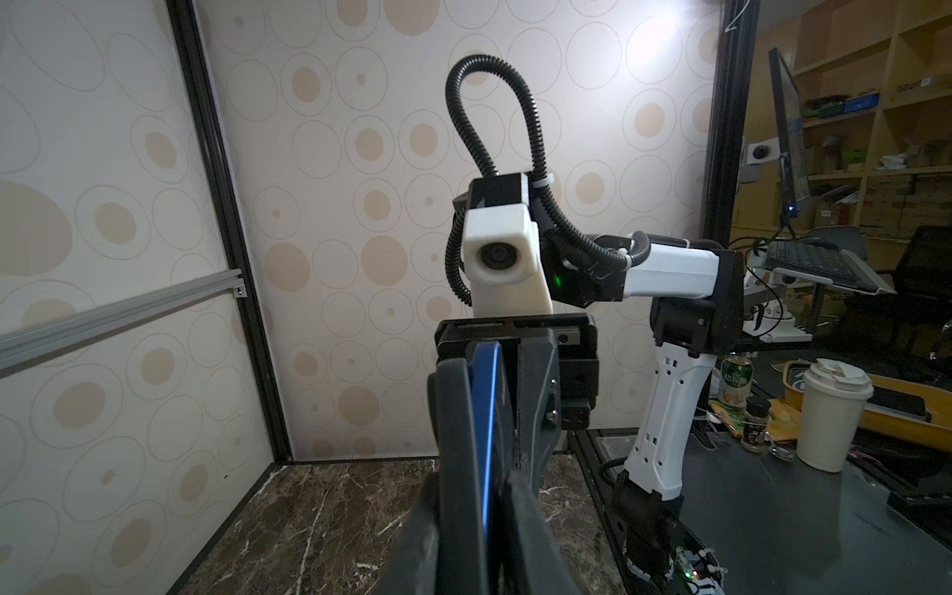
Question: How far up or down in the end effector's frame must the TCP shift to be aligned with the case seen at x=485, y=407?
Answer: 2.2 centimetres up

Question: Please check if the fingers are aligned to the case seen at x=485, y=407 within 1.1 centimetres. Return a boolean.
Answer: false

